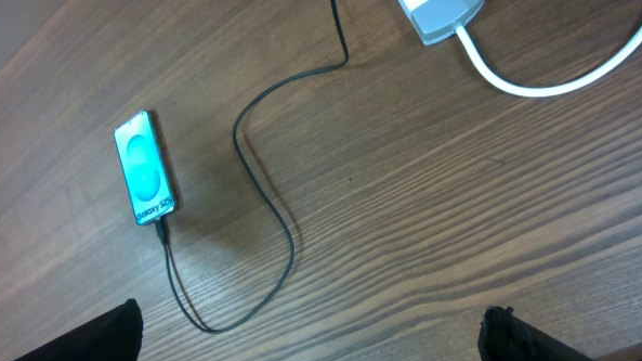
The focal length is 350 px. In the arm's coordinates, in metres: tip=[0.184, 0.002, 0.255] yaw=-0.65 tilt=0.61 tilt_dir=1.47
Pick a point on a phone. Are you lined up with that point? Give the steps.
Phone: pixel (153, 200)
Spot straight below the gripper: (404, 251)
Offset right in the image: about -0.317 m
Offset up in the image: about 0.055 m
Image right, in the arm's axes = (cos(yaw), sin(yaw)) = (cos(-0.65), sin(-0.65)) = (0.796, -0.605)
Image up, in the arm's axes = (-sin(yaw), cos(yaw)) = (0.605, 0.796)
Move = offset right * image right + offset up * image up = -0.317 * (0.796, -0.605) + 0.055 * (0.605, 0.796) = (-0.219, 0.236) m
New position = tip + move = (0.184, 0.002) + (-0.219, 0.236) = (-0.035, 0.238) m
Length of the move = sqrt((-0.219)^2 + 0.236^2) = 0.322 m
Lined up (within 0.02 m)? 0.322 >= 0.02, so no
